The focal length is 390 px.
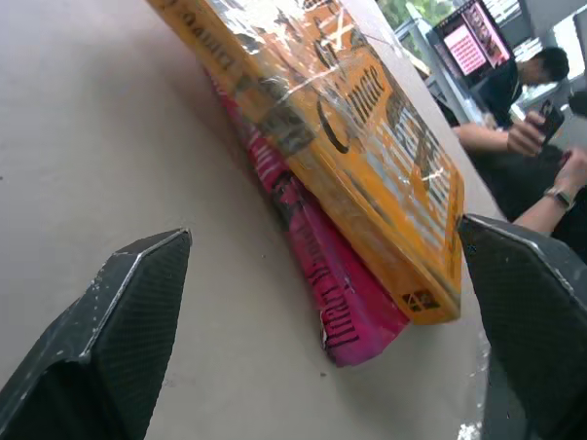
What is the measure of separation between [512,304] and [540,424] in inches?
0.85

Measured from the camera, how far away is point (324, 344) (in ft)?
0.53

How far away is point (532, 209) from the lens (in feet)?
2.90

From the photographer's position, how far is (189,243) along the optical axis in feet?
0.33

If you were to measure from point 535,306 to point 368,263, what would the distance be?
0.341 feet

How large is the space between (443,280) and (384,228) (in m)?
0.05

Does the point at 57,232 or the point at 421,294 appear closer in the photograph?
the point at 57,232

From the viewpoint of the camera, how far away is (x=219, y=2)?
14.3 cm

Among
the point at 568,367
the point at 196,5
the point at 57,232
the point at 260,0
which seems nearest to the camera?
the point at 568,367

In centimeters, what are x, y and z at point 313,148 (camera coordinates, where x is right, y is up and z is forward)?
(0.8, 2.8, 15.2)

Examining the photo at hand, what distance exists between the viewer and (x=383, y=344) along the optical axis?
15.9cm

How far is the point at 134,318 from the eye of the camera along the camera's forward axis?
68 mm

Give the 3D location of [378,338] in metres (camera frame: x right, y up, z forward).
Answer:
(0.035, -0.049, 0.159)

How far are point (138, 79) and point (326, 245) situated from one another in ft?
0.34

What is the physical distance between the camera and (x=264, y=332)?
0.463 ft

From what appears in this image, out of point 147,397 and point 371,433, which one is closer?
point 147,397

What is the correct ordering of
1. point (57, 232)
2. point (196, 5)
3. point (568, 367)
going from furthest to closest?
point (196, 5) > point (57, 232) > point (568, 367)

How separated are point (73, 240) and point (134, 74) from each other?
0.256 ft

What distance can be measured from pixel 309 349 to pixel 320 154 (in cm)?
7.8

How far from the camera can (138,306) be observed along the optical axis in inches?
2.73

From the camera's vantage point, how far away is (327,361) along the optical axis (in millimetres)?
160

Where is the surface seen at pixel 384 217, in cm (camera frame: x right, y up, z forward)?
(4.0, 0.1, 16.9)
